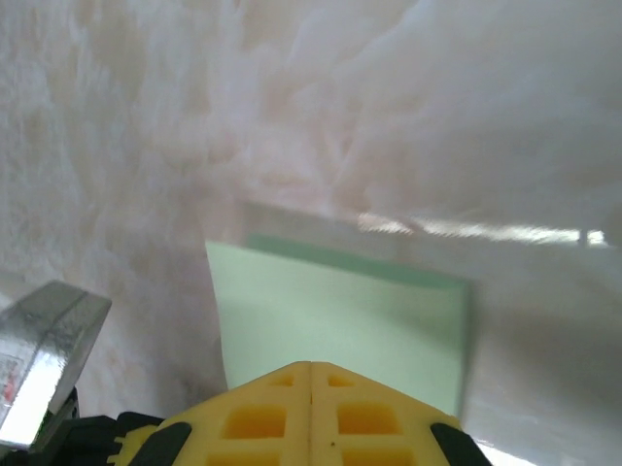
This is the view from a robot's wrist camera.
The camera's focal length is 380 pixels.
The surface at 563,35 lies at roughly nine centimetres from the camera.
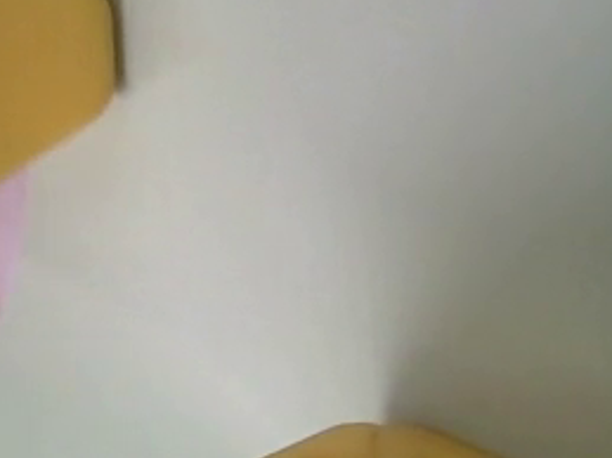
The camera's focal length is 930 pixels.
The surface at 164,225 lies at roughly twelve centimetres from the camera.
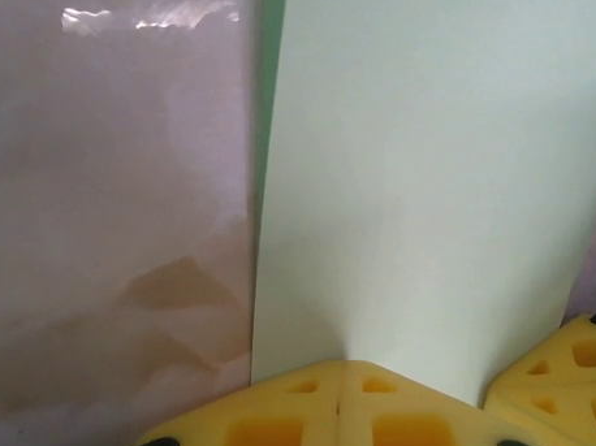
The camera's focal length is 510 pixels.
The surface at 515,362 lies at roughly twelve centimetres from the camera.
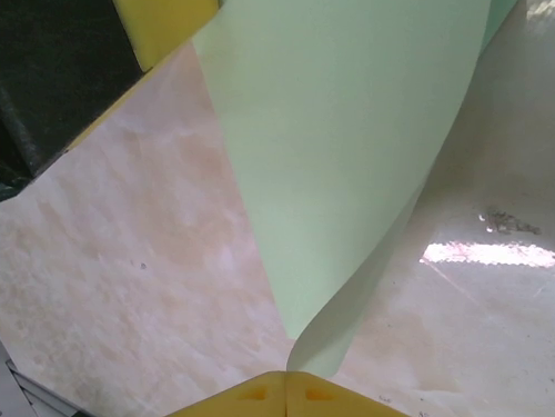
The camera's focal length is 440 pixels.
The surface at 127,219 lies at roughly twenty-two centimetres from the camera.
